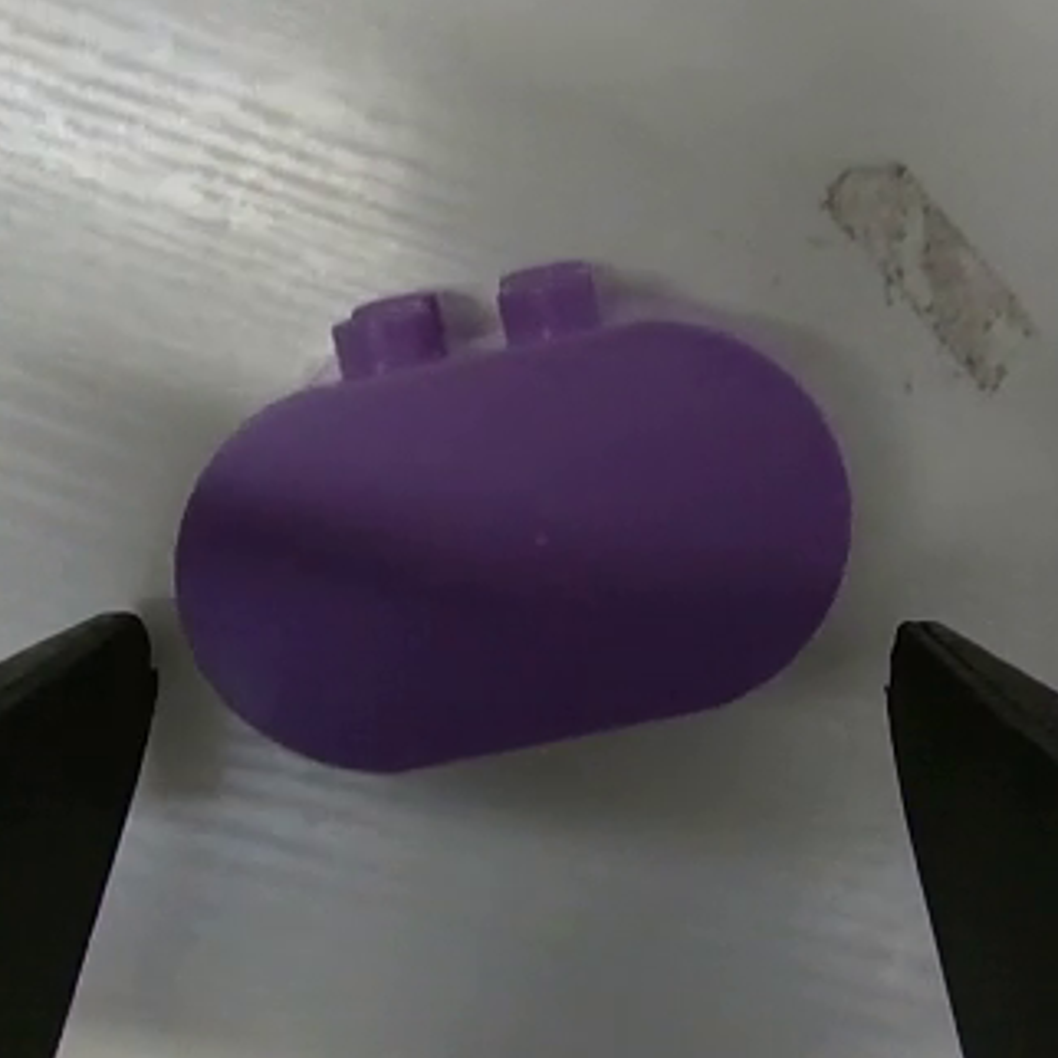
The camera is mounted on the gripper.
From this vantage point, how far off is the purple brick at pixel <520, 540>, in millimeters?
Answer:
117
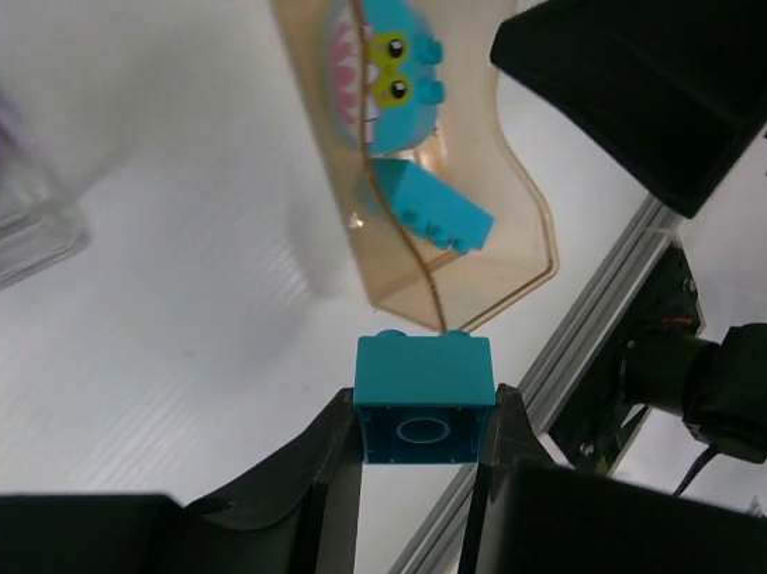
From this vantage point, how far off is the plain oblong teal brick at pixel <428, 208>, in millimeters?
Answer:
262
